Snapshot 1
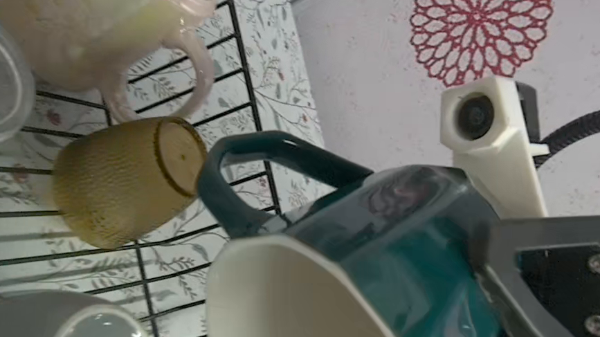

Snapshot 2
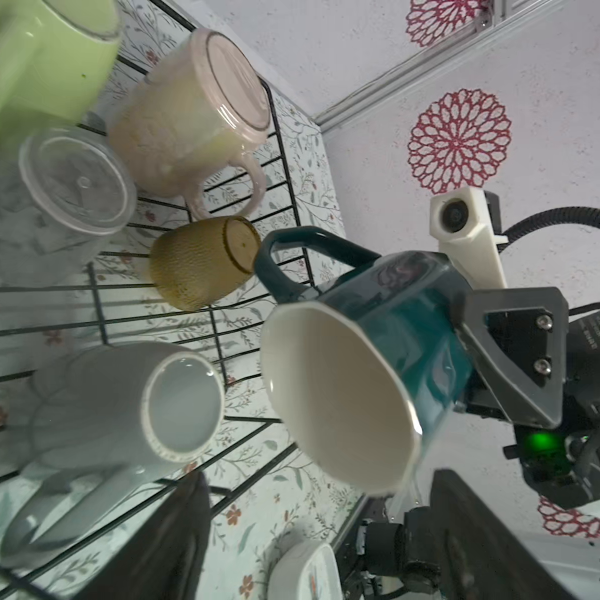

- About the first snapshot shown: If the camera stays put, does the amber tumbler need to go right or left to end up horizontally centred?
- right
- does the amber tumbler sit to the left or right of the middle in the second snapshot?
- left
